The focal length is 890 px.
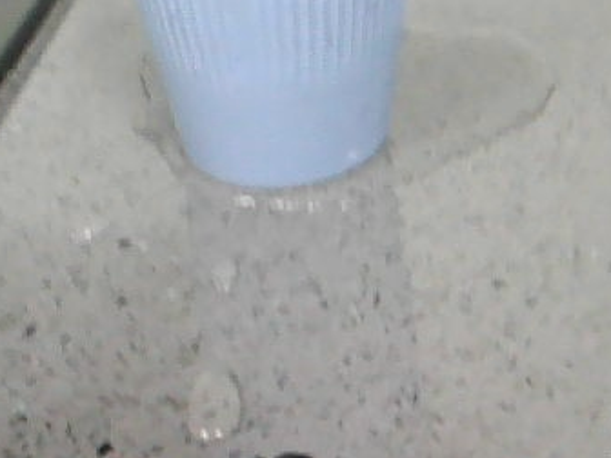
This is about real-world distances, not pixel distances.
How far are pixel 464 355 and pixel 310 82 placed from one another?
0.227ft

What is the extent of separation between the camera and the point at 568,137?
0.250 meters

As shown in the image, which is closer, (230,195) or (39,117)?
(230,195)

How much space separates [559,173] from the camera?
0.776 ft

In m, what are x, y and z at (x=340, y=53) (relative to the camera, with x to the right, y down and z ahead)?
(0.008, -0.039, 0.201)

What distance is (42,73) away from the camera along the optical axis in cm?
30.1

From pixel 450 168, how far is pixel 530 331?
0.212 ft

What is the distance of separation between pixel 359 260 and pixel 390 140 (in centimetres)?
5.3

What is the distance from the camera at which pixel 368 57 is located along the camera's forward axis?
0.209m

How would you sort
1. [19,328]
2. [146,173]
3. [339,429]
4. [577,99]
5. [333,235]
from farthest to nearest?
[577,99], [146,173], [333,235], [19,328], [339,429]

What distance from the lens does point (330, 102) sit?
209 millimetres

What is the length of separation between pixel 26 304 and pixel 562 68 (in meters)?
0.177

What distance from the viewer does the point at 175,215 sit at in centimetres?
22.9

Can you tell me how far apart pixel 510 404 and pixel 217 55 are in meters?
0.097

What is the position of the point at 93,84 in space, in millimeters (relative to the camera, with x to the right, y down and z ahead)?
(-69, -47, 292)

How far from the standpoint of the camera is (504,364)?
7.14 inches

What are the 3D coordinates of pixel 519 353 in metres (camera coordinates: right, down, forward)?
(0.043, 0.025, 0.184)

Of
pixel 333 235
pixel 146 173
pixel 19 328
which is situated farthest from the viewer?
pixel 146 173

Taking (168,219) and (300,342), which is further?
(168,219)

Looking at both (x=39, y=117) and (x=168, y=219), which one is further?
(x=39, y=117)

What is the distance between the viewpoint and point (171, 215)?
9.00 inches

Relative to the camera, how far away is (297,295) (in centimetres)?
20.1
